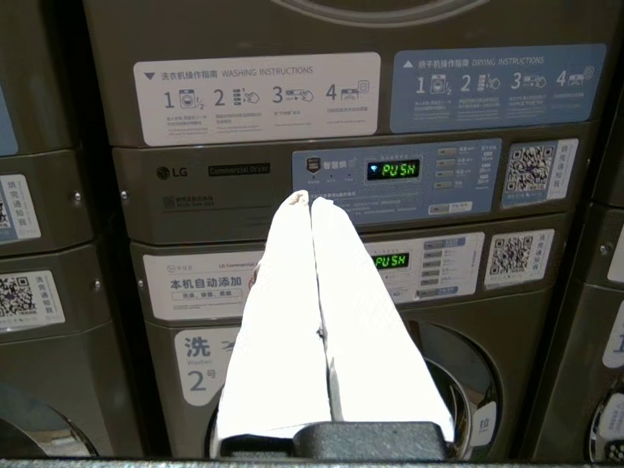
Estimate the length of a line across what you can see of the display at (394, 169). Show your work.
Actual size ≈ 6.9 cm
Edges: (367, 171), (419, 168)
Size in pixels = √((419 - 367)² + (171 - 168)²) = 52 px
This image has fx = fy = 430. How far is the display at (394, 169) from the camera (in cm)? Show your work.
Depth = focal length × actual size / size in pixels = 430 × 6.9 / 52 = 57.1 cm
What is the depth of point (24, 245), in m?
0.548
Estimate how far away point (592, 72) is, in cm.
53.2
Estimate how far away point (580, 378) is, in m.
0.739
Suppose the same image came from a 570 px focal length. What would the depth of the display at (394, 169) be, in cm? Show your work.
Depth = focal length × actual size / size in pixels = 570 × 6.9 / 52 = 75.6 cm
